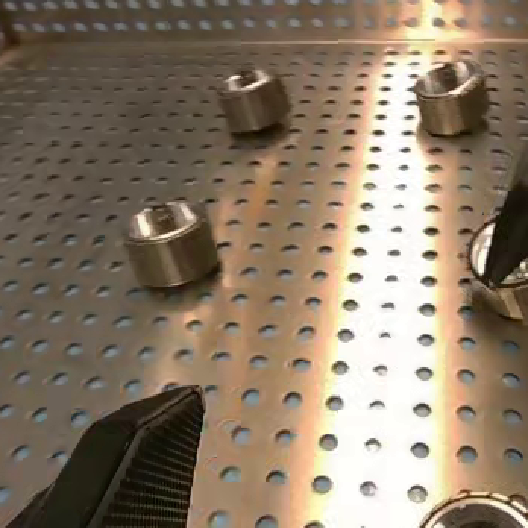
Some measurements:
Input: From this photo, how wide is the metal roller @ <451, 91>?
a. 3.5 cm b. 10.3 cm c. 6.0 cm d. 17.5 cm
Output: a. 3.5 cm
